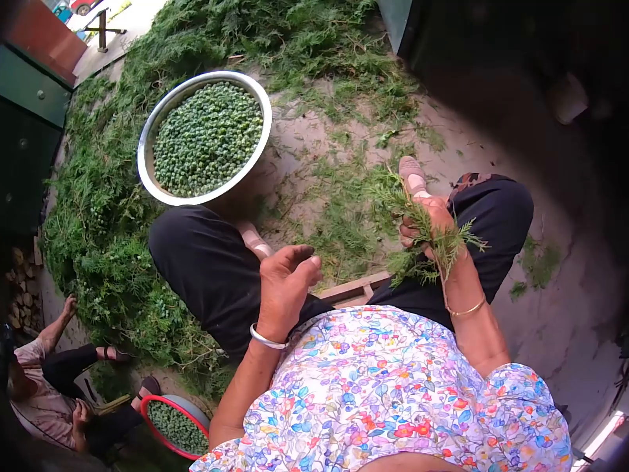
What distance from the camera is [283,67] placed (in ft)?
2.374

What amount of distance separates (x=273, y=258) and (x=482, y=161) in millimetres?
879

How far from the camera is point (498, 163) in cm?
73.6

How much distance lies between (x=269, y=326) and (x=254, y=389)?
0.097 m

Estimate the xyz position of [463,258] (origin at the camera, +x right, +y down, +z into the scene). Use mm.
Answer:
(206, 33, 288)

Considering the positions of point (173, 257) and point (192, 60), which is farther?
point (192, 60)

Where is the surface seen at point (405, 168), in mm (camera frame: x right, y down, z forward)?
(283, -210, 701)

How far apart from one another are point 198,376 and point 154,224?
2.154 feet

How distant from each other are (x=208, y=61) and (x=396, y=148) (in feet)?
2.744

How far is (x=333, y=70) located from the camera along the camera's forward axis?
74.0 centimetres

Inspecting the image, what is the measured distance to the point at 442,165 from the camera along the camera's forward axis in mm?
753

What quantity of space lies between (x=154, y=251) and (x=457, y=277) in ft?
1.458

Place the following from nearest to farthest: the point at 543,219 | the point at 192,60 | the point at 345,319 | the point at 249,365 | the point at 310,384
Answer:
the point at 310,384, the point at 249,365, the point at 345,319, the point at 543,219, the point at 192,60

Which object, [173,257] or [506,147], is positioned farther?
[506,147]

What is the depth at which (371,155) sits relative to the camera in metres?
0.751

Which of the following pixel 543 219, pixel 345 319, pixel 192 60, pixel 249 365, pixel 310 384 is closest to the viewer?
pixel 310 384

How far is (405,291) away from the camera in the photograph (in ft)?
1.308

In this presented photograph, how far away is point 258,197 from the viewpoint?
0.764m

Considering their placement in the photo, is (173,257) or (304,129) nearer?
(173,257)

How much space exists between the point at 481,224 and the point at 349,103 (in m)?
0.637

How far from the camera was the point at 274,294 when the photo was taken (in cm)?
28.4

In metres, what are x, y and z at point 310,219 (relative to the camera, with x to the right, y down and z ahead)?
(-0.014, -0.050, 0.739)

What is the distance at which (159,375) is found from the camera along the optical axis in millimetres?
744
